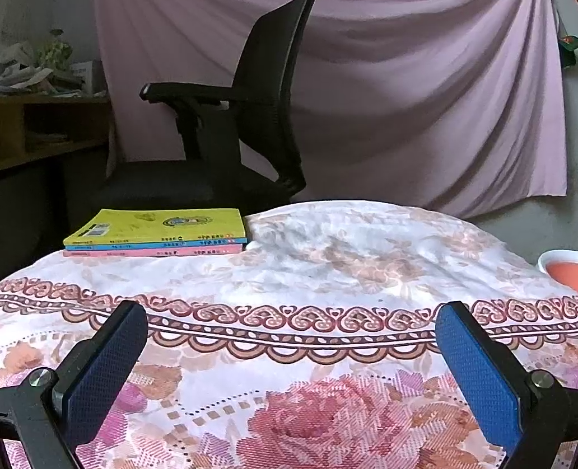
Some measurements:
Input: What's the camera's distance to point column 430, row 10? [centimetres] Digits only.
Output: 97.4
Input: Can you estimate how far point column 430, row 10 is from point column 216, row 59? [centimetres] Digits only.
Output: 79.3
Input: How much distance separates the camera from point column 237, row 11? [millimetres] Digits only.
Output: 936
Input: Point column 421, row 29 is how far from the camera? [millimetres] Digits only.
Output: 1006
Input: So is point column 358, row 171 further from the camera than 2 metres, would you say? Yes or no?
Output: No.
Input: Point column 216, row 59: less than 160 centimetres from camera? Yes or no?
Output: Yes.
